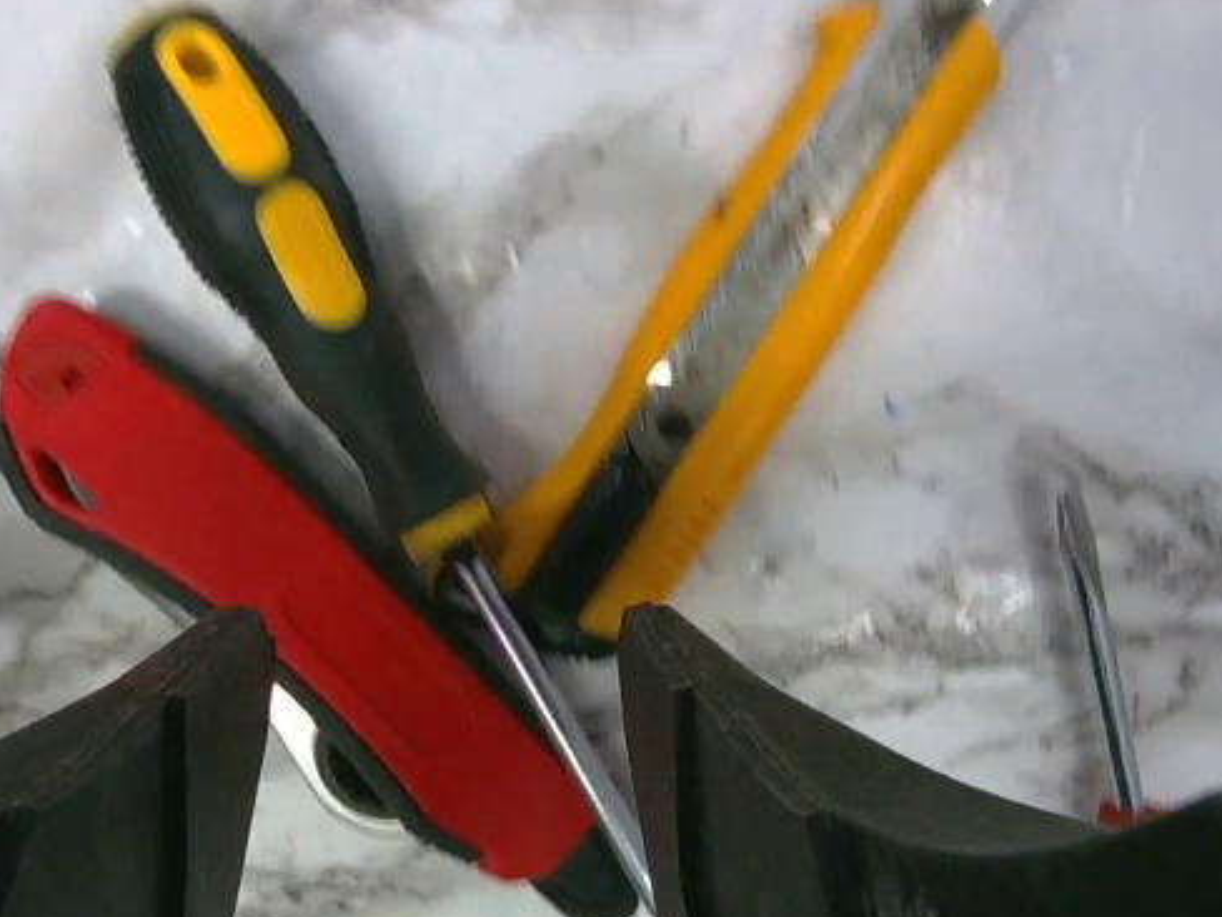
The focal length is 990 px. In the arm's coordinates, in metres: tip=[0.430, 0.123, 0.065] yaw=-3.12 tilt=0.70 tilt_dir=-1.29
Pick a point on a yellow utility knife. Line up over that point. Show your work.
Yellow utility knife: pixel (805, 304)
Spot straight below the gripper: (481, 579)
Error right in the picture ≈ 0.053 m
Error up in the picture ≈ 0.047 m
Picture right, in the arm's axes = (cos(yaw), sin(yaw)) = (cos(-3.12), sin(-3.12)) = (-1.000, -0.022)
Picture up, in the arm's axes = (-sin(yaw), cos(yaw)) = (0.022, -1.000)
Move = error right × picture right + error up × picture up = 0.053 × (-1.000, -0.022) + 0.047 × (0.022, -1.000) = (-0.052, -0.048) m
Target = tip + move = (0.430, 0.123) + (-0.052, -0.048) = (0.378, 0.075) m
Distance to move = √((-0.052)² + (-0.048)²) = 0.071 m
Lined up to begin with (within 0.02 m)? 0.071 ≥ 0.02, so no
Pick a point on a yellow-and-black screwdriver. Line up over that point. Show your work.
Yellow-and-black screwdriver: pixel (281, 266)
Spot straight below the gripper: (481, 579)
Error right in the picture ≈ -0.031 m
Error up in the picture ≈ 0.054 m
Picture right, in the arm's axes = (cos(yaw), sin(yaw)) = (cos(-3.12), sin(-3.12)) = (-1.000, -0.022)
Picture up, in the arm's axes = (-sin(yaw), cos(yaw)) = (0.022, -1.000)
Move = error right × picture right + error up × picture up = -0.031 × (-1.000, -0.022) + 0.054 × (0.022, -1.000) = (0.032, -0.053) m
Target = tip + move = (0.430, 0.123) + (0.032, -0.053) = (0.462, 0.070) m
Distance to move = √(0.032² + (-0.053)²) = 0.062 m
Lined up to begin with (within 0.02 m)? 0.062 ≥ 0.02, so no
